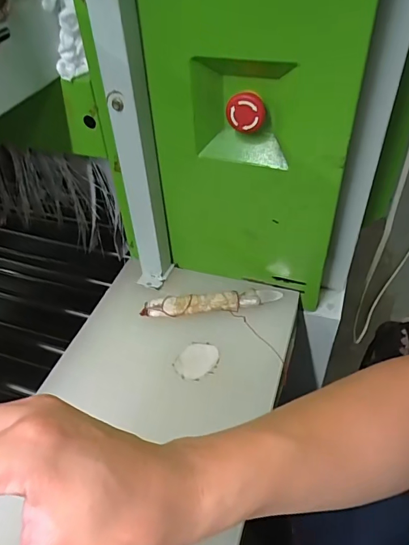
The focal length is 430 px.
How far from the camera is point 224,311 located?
0.51 metres

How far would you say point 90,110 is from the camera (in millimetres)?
457

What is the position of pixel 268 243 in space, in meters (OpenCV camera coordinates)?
(0.075, -0.034, 0.505)

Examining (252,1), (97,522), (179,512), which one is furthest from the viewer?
(252,1)

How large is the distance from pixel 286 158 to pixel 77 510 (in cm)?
34.9

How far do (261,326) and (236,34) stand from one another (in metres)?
0.32

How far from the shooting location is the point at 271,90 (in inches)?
16.54

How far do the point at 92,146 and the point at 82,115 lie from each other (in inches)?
1.38

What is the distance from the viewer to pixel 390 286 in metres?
1.52

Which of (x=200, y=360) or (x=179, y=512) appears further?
(x=200, y=360)

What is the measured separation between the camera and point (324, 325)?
554 millimetres

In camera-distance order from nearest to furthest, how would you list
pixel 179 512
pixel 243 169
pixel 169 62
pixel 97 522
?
pixel 97 522 < pixel 179 512 < pixel 169 62 < pixel 243 169

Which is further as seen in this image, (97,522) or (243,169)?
(243,169)

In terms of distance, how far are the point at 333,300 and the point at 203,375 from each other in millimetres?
216

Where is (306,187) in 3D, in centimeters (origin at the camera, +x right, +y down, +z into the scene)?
(10.1, -8.4, 42.5)

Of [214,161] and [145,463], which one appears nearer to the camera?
[145,463]

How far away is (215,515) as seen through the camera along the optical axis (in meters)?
0.21

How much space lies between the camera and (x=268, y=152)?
43.1 centimetres

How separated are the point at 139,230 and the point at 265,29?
0.920 feet

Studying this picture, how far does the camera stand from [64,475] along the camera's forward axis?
0.590 ft

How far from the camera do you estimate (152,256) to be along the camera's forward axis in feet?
1.77

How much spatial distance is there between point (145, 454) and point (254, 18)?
26.2 centimetres

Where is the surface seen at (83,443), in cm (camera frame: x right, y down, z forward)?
(-5.4, 7.6, 19.1)
